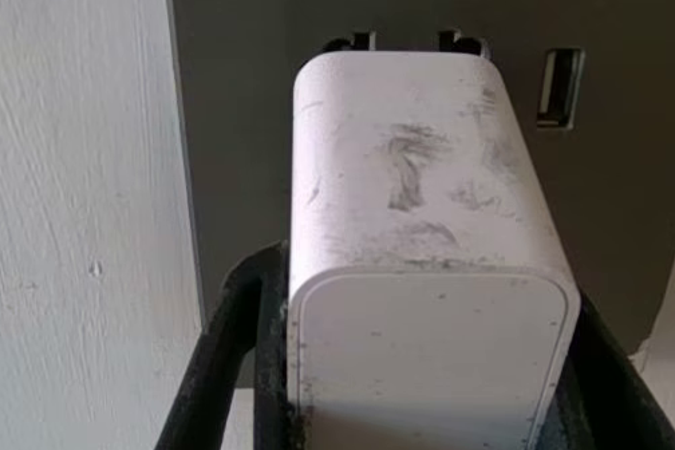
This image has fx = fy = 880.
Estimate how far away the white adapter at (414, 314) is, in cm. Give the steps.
Physical size ≈ 2.9 cm
Edge pixels: (288, 314), (576, 314)
Size in pixels = 576 − 288 = 288 px
Depth = focal length × physical size ÷ size in pixels = 880 × 2.9 ÷ 288 = 8.9 cm
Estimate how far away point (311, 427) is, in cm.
9.9
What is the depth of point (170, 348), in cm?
17.5
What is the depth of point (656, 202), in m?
0.150
